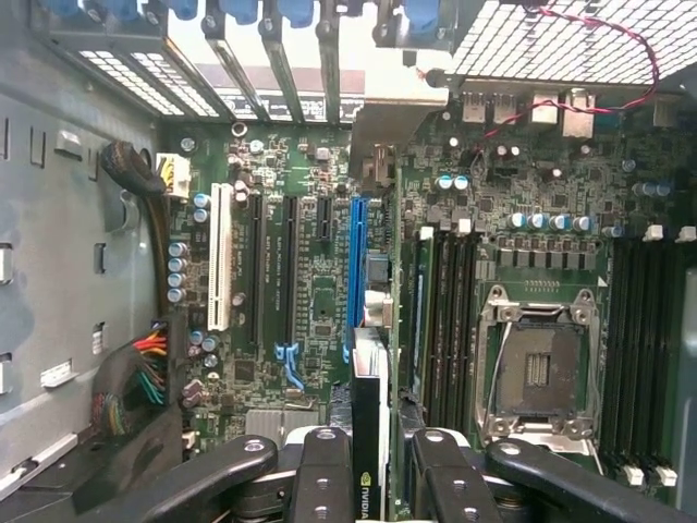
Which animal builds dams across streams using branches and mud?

The beaver

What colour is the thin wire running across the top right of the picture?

Red

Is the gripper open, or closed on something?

Closed on a card

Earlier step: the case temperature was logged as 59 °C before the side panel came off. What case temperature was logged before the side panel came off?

59 °C

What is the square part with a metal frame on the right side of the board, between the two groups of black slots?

A CPU socket

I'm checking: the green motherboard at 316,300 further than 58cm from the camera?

no

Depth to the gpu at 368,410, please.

12.6cm

